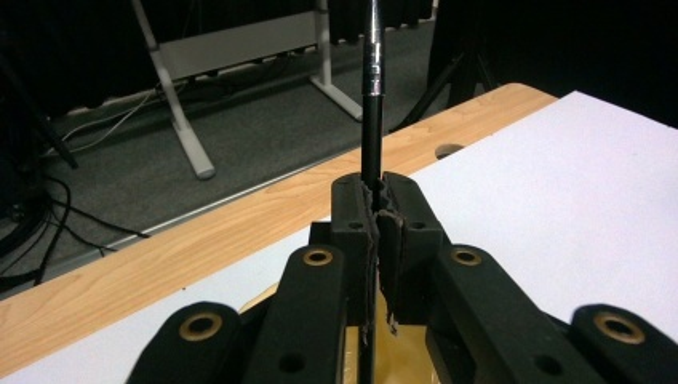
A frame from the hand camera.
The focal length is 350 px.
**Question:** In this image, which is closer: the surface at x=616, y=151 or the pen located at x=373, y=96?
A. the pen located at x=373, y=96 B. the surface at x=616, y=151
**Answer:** A

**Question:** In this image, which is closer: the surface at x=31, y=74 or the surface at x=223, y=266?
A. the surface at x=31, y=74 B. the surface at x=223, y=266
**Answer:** B

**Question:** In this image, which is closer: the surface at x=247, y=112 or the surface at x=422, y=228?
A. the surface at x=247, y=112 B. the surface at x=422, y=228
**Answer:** B

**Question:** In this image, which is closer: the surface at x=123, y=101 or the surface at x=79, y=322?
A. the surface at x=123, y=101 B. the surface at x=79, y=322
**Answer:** B

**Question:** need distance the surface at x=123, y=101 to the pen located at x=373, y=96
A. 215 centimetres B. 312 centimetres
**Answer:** A

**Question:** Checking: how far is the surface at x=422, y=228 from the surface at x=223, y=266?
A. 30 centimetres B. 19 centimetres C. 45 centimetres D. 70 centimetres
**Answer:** A

